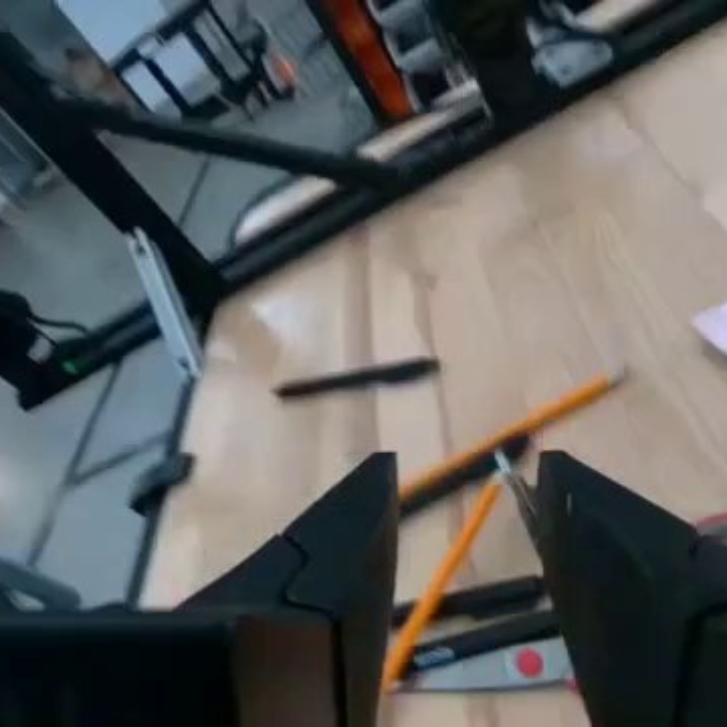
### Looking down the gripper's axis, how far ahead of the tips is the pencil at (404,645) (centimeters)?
Approx. 12.8 centimeters.

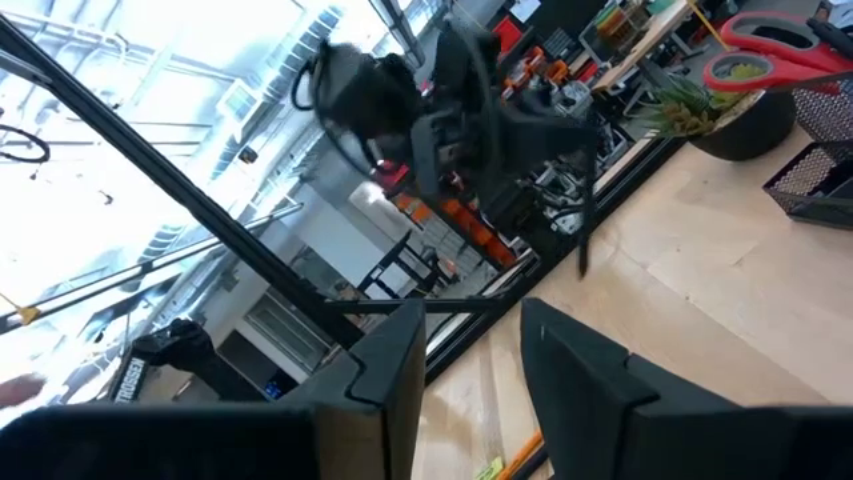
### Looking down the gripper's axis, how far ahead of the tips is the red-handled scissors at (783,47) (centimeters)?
Approx. 26.3 centimeters.

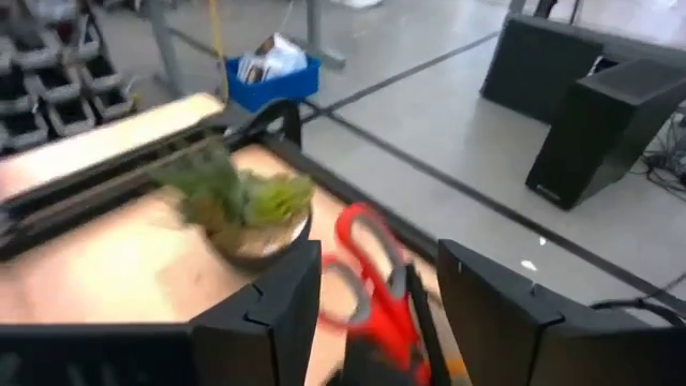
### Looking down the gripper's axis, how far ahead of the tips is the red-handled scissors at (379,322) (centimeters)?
Approx. 6.0 centimeters.

